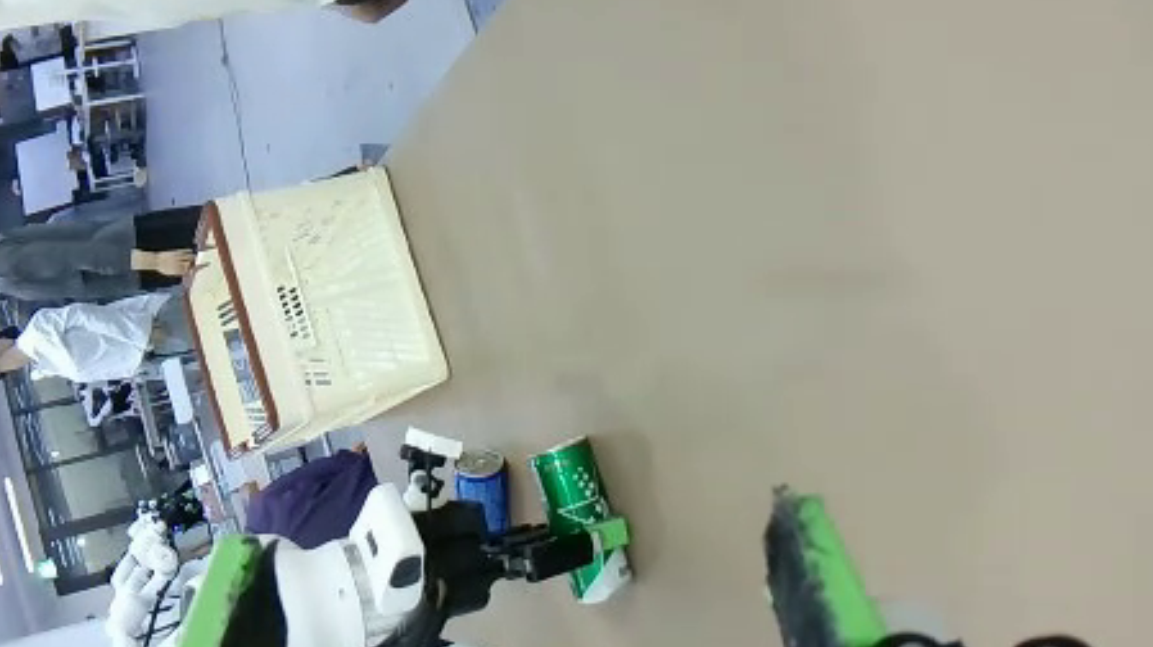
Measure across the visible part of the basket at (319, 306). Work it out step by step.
True size: about 26.6 cm
Edge pixels: (271, 190), (346, 425)
Size in pixels = sqrt((346 - 271)^2 + (425 - 190)^2) = 247 px
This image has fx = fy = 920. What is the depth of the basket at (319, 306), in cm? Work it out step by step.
Distance = focal length * true size / size in pixels = 920 * 26.6 / 247 = 99.1 cm
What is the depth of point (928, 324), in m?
0.451
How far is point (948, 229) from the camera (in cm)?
42.8
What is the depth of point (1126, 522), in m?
0.364
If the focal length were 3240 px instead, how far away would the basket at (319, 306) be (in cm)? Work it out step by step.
Distance = focal length * true size / size in pixels = 3240 * 26.6 / 247 = 348.9 cm
